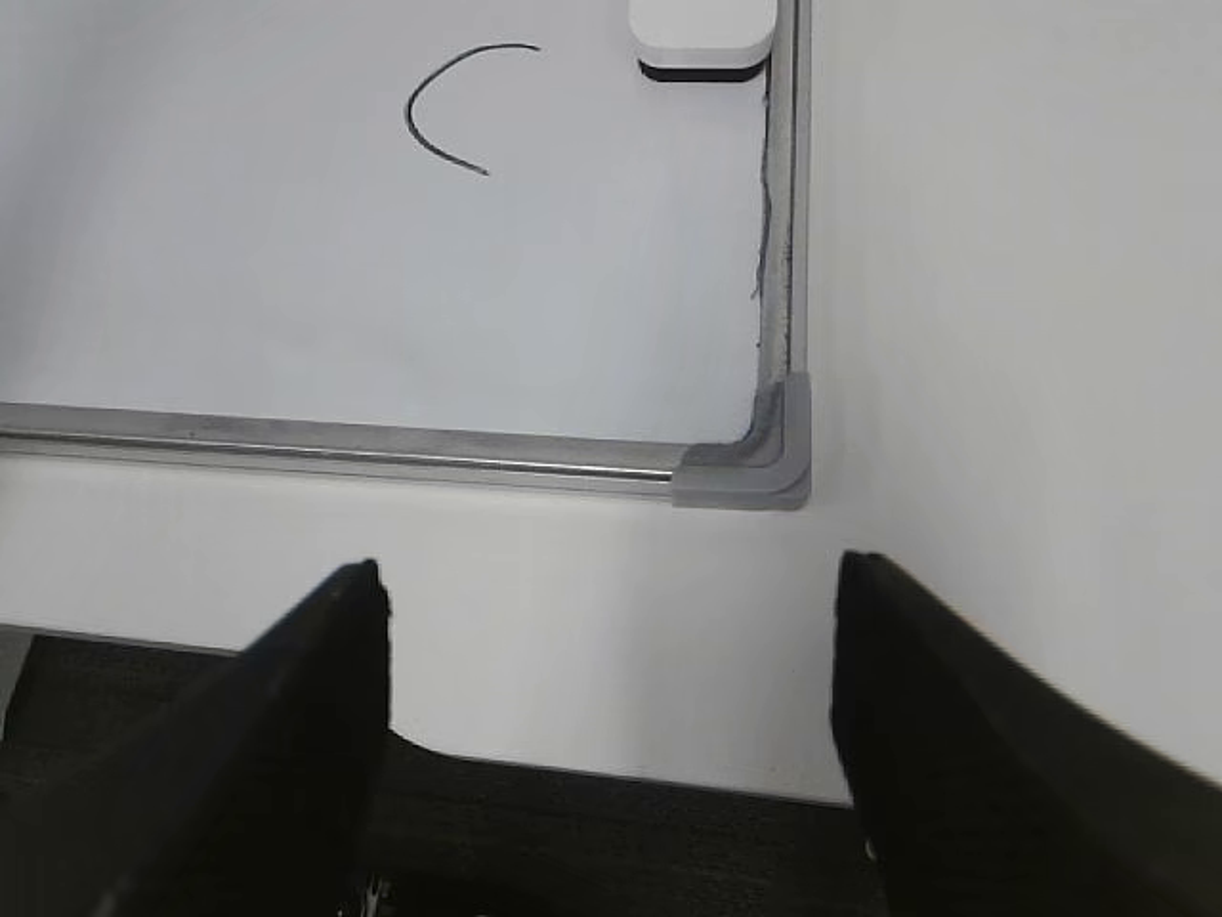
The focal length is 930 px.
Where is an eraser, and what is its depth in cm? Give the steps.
Pixel: (703, 33)
Endpoints: (636, 42), (772, 42)
Span in pixels = 772 - 636 = 136 px
True span ≈ 5.3 cm
Distance from the camera = focal length · true span / span in pixels = 930 · 5.3 / 136 = 36.2 cm
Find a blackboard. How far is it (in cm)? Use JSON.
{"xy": [751, 470], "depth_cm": 30.0}
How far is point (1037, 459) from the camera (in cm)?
30.8
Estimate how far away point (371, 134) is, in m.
0.389
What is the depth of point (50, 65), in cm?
42.0
